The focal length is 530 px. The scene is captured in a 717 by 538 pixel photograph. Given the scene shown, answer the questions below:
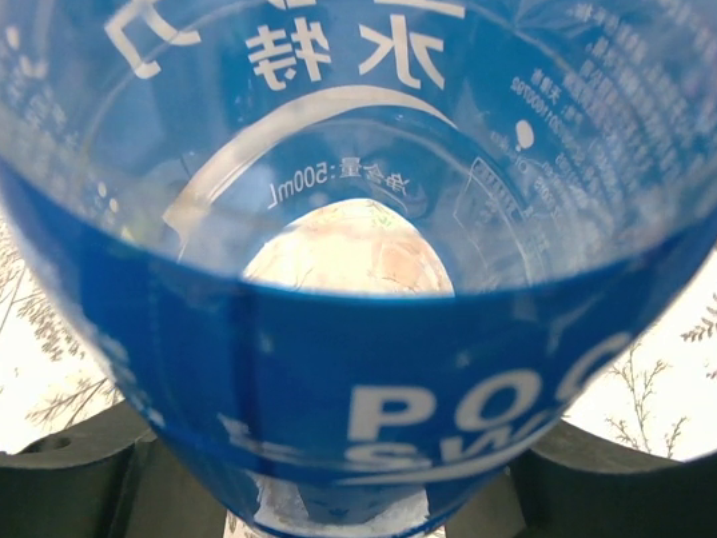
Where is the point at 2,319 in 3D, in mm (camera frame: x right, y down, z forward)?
(-135, 19, 191)

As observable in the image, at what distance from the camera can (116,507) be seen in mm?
66

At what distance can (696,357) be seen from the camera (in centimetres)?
22.8

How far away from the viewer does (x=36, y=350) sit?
19.1 cm

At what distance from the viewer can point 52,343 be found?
0.631 ft

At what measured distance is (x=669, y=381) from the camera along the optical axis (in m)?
0.224

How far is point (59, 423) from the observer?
0.189 meters

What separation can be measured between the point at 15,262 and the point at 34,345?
0.108ft

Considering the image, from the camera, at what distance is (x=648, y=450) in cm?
21.9

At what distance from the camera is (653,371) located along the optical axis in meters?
0.224

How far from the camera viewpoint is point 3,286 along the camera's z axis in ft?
0.633

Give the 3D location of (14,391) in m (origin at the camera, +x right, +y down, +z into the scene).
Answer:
(-0.129, 0.046, 0.188)

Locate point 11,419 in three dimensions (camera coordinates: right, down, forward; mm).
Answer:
(-129, 56, 186)

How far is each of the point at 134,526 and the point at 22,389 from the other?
0.503 ft
